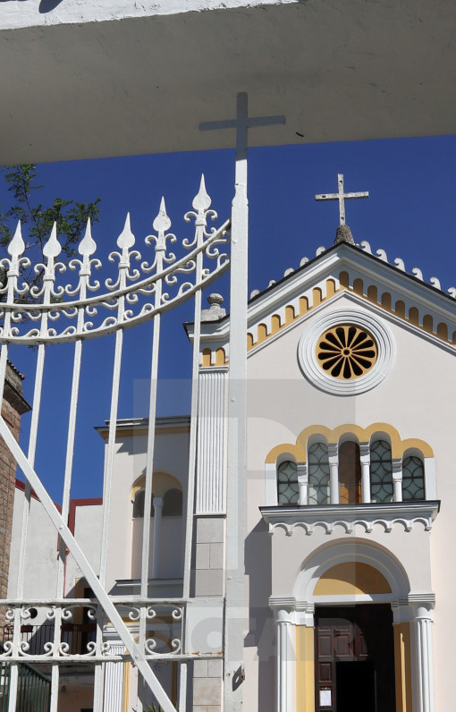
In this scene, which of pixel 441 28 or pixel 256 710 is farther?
pixel 256 710

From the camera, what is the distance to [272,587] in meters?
18.8

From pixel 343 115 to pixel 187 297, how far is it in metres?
1.30

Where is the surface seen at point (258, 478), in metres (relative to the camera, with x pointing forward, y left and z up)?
(20.42, -0.59, -2.35)

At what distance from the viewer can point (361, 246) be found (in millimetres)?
22188

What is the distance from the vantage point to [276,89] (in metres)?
4.86

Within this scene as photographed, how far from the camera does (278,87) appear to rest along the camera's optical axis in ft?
15.9

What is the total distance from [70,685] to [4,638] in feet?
51.0

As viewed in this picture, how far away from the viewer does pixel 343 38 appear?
458 cm

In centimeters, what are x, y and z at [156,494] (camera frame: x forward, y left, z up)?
(2171, 146, -282)

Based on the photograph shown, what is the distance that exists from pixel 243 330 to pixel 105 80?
137 cm

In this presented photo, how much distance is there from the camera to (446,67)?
4.75m

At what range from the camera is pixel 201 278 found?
433cm

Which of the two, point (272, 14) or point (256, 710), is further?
point (256, 710)

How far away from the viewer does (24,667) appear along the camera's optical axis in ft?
25.3

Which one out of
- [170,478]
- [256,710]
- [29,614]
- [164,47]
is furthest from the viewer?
[170,478]

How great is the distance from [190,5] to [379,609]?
16.0 m

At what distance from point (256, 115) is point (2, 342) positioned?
5.21 feet

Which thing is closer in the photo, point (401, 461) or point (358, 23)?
point (358, 23)

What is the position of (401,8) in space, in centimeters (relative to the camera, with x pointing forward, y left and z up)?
(443, -69, 136)

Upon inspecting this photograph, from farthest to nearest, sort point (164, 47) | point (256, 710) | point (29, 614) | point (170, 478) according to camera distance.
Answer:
point (170, 478) > point (256, 710) > point (164, 47) > point (29, 614)

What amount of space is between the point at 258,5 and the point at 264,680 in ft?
51.1

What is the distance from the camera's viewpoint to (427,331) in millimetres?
21282
